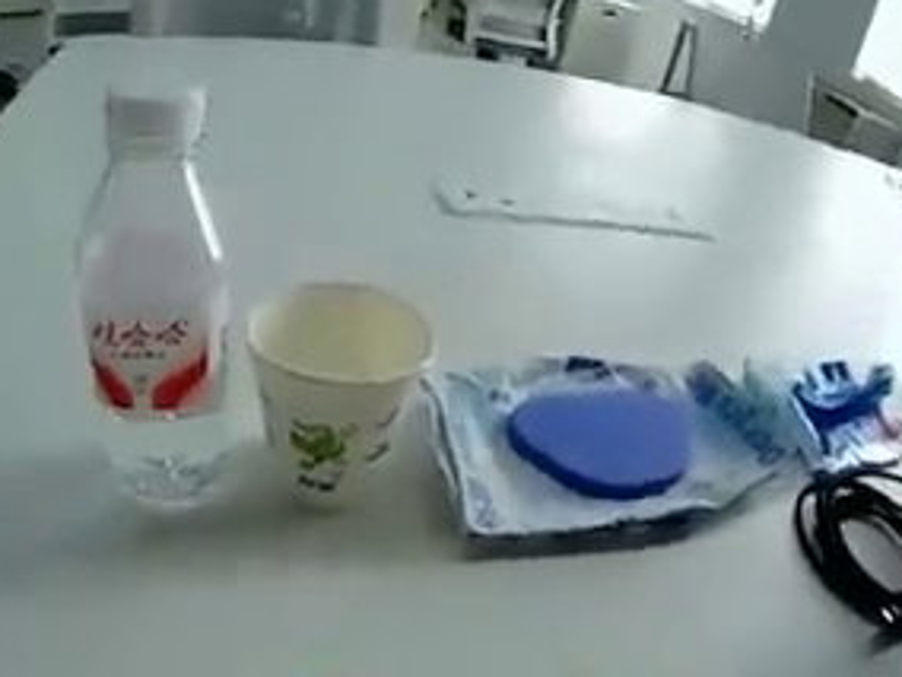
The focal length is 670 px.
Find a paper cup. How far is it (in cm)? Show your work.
Position in the image: (338, 351)
Edge pixels: (339, 284), (339, 500)
Size in pixels = 500 - 284 = 216 px
True size ≈ 9.2 cm
Distance = focal length · true size / size in pixels = 670 · 9.2 / 216 = 28.5 cm
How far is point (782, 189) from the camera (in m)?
0.896
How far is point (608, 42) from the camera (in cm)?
326.2
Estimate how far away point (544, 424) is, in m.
0.348
